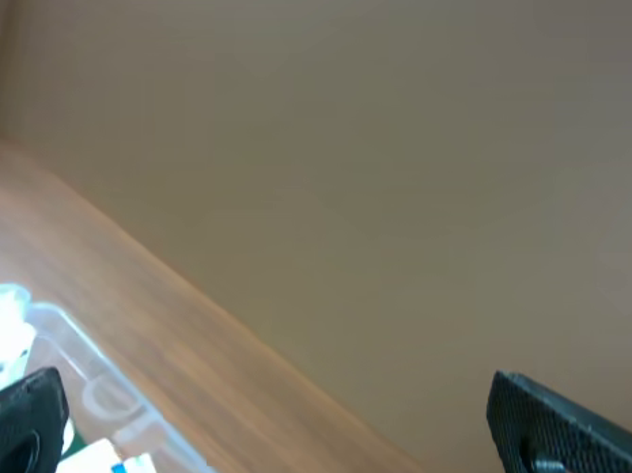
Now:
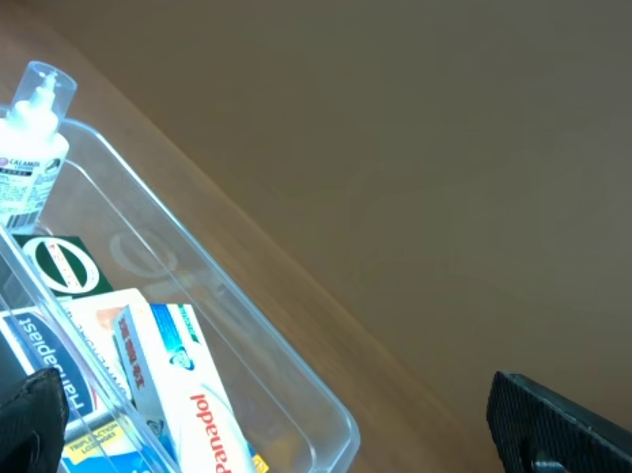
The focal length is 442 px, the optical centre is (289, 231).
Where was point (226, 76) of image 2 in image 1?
[185, 187]
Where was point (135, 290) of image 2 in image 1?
[105, 440]
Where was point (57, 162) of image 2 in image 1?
[25, 351]
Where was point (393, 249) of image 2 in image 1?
[352, 328]
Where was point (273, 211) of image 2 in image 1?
[244, 303]
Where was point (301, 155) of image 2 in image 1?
[259, 251]
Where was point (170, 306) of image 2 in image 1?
[127, 463]
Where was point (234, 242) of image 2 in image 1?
[207, 345]
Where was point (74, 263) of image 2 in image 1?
hidden
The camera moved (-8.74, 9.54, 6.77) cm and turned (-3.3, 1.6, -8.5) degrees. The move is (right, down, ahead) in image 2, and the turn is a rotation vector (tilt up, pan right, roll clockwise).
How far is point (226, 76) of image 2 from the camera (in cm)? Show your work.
Match in image 1: (185, 187)
Lens distortion: small
With the camera's turn undone = (185, 187) rotated by (3.3, -1.6, 8.5) degrees = (181, 145)
Disparity in y = 145 - 76 = 69 px
Pixels from centre = 145 - 231 = -86 px
Depth = (focal length * move down - pixels from centre * move ahead) / disparity = (442 * 9.54 - (-86) * 6.77) / 69 = (4216.68 - (-582.22)) / 69 = 4798.9 / 69 = 69.5 cm
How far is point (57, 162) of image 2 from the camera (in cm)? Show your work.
Match in image 1: (25, 351)
Lens distortion: small
With the camera's turn undone = (25, 351) rotated by (3.3, -1.6, 8.5) degrees = (-2, 285)
Disparity in y = 285 - 162 = 123 px
Pixels from centre = 285 - 231 = 54 px
Depth = (focal length * move down - pixels from centre * move ahead) / disparity = (442 * 9.54 - 54 * 6.77) / 123 = (4216.68 - 365.58) / 123 = 3851.1 / 123 = 31.3 cm
